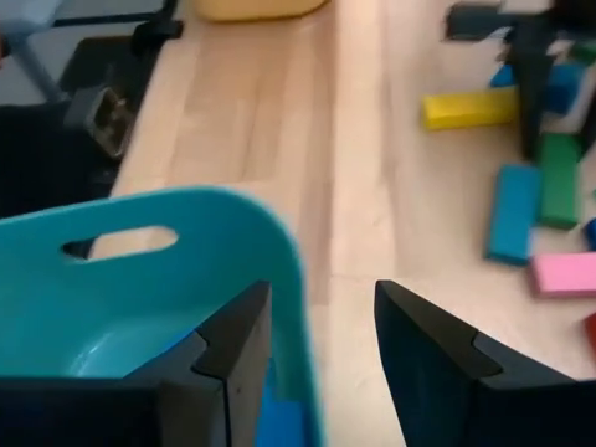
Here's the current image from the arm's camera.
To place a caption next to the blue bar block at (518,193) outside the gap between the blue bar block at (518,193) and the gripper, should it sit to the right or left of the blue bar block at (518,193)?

right

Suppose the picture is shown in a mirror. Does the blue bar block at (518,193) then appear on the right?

no

